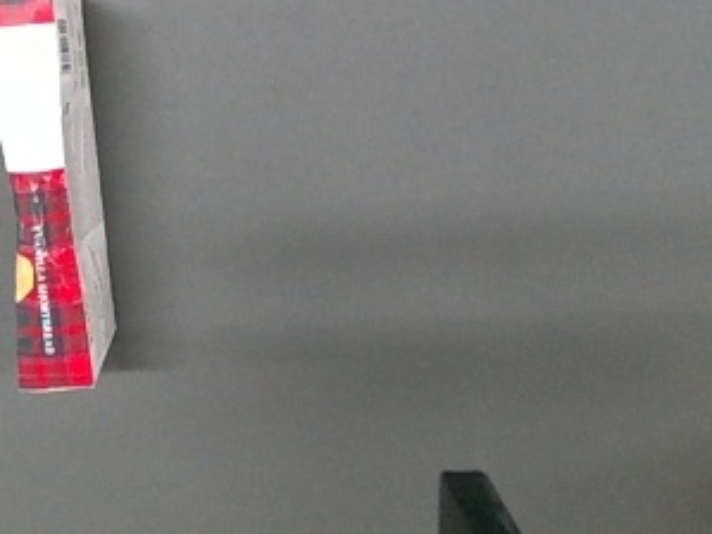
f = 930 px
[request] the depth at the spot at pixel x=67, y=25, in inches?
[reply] 17.0 in.
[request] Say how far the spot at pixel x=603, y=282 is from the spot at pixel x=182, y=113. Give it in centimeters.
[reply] 26.7 cm.
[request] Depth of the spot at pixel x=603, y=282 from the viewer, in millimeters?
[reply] 572 mm.
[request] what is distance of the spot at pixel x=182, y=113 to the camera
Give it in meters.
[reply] 0.507 m.
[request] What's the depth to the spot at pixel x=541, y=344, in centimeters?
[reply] 57.9 cm.
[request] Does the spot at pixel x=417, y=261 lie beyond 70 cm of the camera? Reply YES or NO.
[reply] NO.
